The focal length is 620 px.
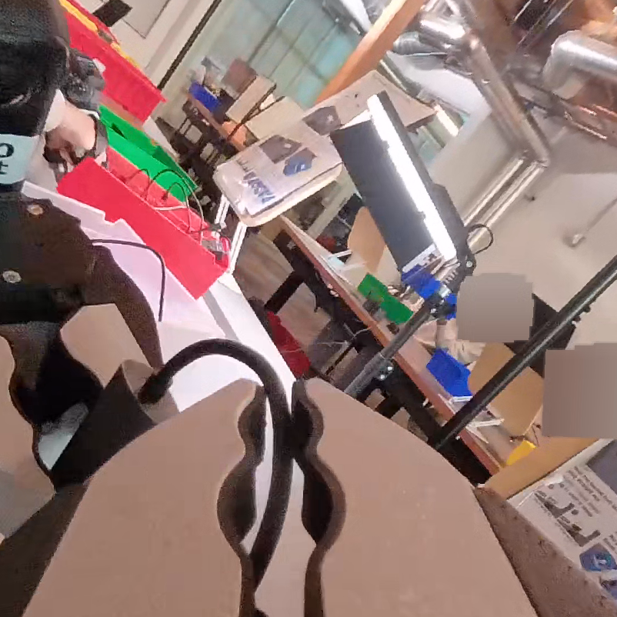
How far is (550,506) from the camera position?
2.159 feet

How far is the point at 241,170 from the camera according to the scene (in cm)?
151.5

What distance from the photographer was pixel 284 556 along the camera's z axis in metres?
0.613

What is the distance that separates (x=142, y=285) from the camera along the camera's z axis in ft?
2.674

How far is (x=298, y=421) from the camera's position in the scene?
0.118m

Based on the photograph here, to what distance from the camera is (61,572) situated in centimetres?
7.3
